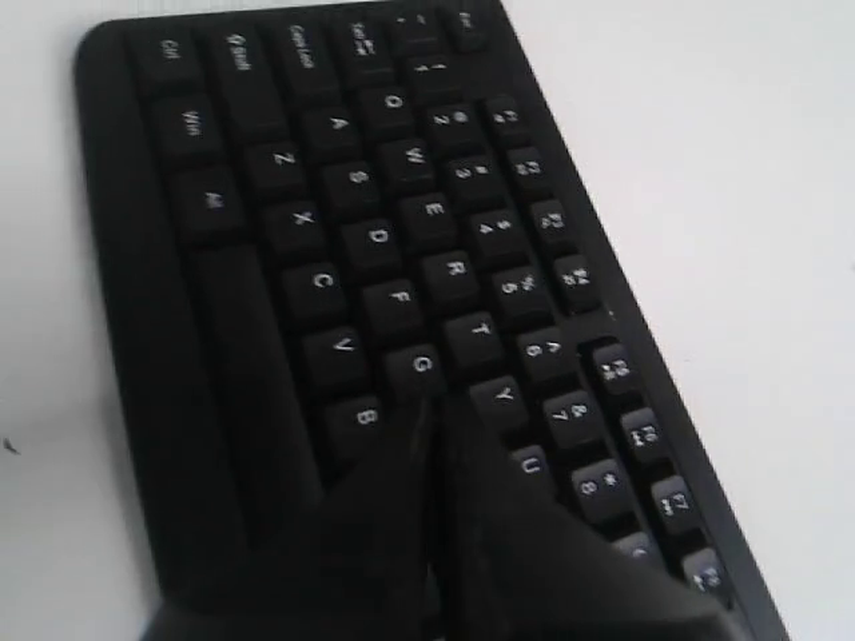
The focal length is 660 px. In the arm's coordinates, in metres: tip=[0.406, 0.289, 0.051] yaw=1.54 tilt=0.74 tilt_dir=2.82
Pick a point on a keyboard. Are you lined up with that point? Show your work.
Keyboard: pixel (345, 226)
Where the gripper would land if it went straight down: (364, 496)
Error right in the picture ≈ -0.012 m
Error up in the picture ≈ 0.071 m
Picture right, in the arm's axes = (cos(yaw), sin(yaw)) = (cos(1.54), sin(1.54)) = (0.031, 1.000)
Picture up, in the arm's axes = (-sin(yaw), cos(yaw)) = (-1.000, 0.031)
Move = error right · picture right + error up · picture up = -0.012 · (0.031, 1.000) + 0.071 · (-1.000, 0.031) = (-0.071, -0.010) m
Target = tip + move = (0.406, 0.289) + (-0.071, -0.010) = (0.335, 0.279) m
Length of the move = √((-0.071)² + (-0.010)²) = 0.072 m
Lined up (within 0.02 m)? 0.072 ≥ 0.02, so no
